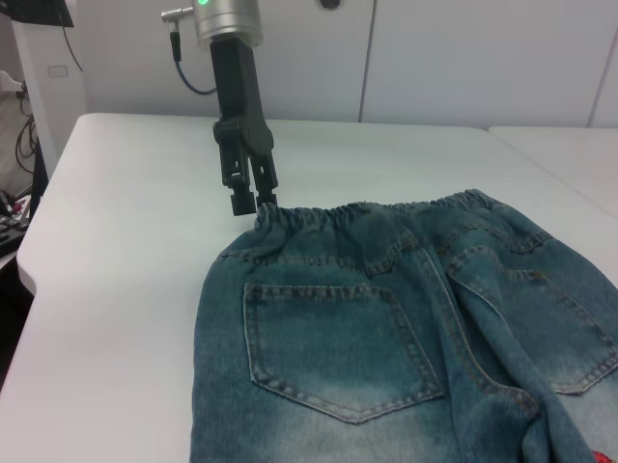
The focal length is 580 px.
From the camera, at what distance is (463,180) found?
0.709 m

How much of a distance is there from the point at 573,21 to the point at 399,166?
1.190ft

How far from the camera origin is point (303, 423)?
332 mm

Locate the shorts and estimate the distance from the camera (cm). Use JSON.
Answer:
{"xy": [377, 211], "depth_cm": 51.9}

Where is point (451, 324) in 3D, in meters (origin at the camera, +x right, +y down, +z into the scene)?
(0.092, 0.062, 0.398)

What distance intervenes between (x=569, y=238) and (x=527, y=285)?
13.4 cm

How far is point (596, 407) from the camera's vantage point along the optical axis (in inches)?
14.48

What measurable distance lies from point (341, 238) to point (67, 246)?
230 mm

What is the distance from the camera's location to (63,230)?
51.5 cm

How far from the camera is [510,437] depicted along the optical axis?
322mm

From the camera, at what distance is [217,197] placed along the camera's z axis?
0.607 m

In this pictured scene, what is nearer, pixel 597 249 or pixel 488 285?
pixel 488 285

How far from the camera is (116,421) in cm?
32.8

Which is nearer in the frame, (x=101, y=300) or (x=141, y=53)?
(x=101, y=300)

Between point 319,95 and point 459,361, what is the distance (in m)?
0.568

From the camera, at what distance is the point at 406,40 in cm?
82.6

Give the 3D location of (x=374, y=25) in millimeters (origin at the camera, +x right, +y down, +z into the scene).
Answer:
(81, -286, 810)

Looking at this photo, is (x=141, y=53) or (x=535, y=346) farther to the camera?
(x=141, y=53)
